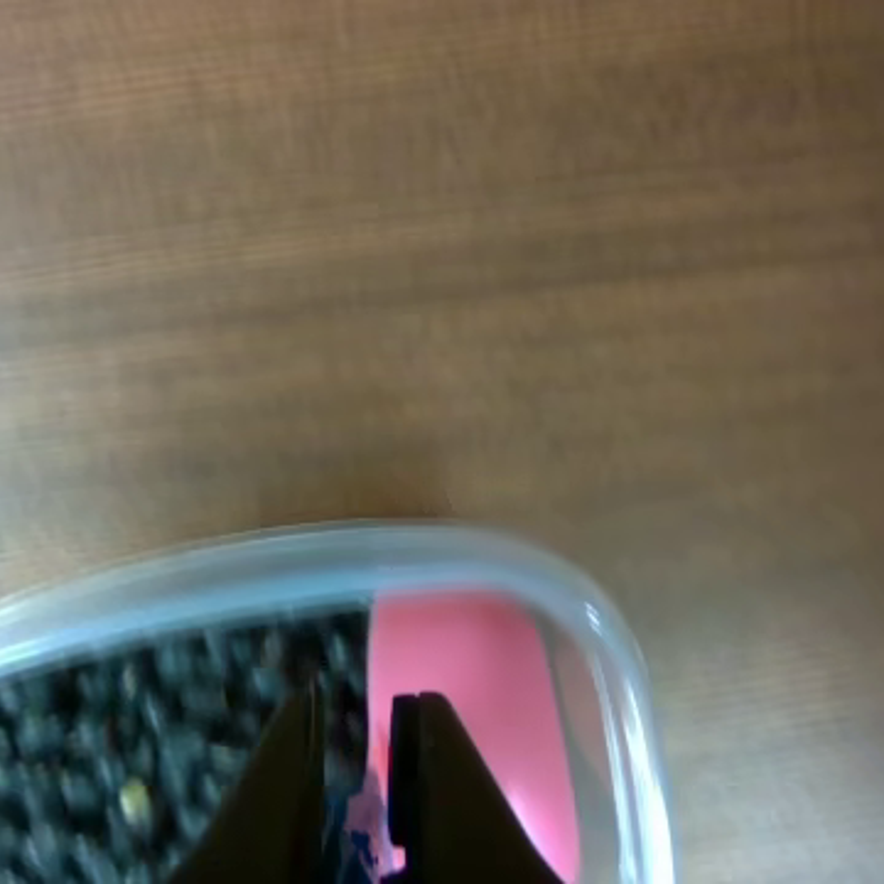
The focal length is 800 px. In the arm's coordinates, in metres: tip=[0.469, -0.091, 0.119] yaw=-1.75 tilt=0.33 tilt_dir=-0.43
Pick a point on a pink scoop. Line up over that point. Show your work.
Pink scoop: pixel (457, 639)
Going straight down, the gripper lands at: (345, 588)
Gap right in the picture ≈ 0.024 m
Gap up in the picture ≈ -0.014 m
Picture right, in the arm's axes = (cos(yaw), sin(yaw)) = (cos(-1.75), sin(-1.75)) = (-0.178, -0.984)
Picture up, in the arm's axes = (-sin(yaw), cos(yaw)) = (0.984, -0.178)
Move = gap right × picture right + gap up × picture up = 0.024 × (-0.178, -0.984) + (-0.014) × (0.984, -0.178) = (-0.018, -0.021) m
New position = tip + move = (0.469, -0.091) + (-0.018, -0.021) = (0.451, -0.112) m
Length of the move = √((-0.018)² + (-0.021)²) = 0.028 m
Already lined up (within 0.02 m)? 0.028 ≥ 0.02, so no
